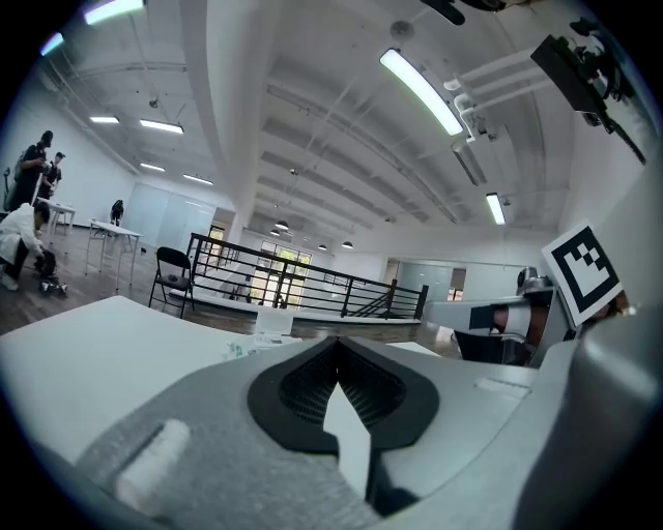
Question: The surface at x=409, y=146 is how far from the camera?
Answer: Approx. 7.5 ft

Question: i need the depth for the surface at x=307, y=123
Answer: Approx. 8.0 ft

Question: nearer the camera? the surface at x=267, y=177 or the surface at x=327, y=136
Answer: The surface at x=327, y=136

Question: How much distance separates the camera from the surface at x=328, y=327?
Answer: Approx. 8.7 ft

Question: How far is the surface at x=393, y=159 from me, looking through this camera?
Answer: Approx. 8.1 ft

